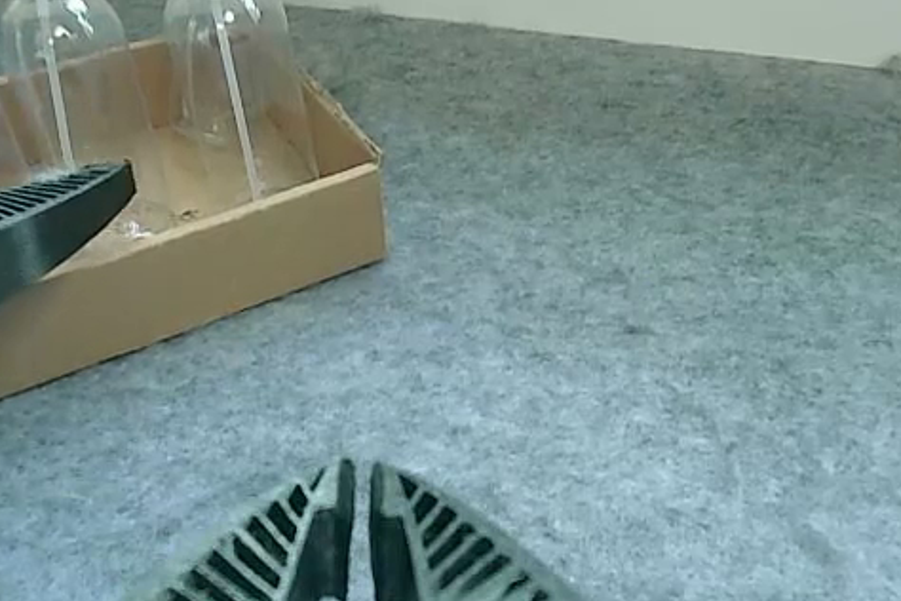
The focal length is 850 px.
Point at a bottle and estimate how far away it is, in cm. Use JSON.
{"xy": [240, 107], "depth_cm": 29.8}
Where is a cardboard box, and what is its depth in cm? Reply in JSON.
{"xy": [115, 301], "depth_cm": 27.3}
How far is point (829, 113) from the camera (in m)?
0.37
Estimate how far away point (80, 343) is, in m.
0.28
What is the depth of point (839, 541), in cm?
22.0
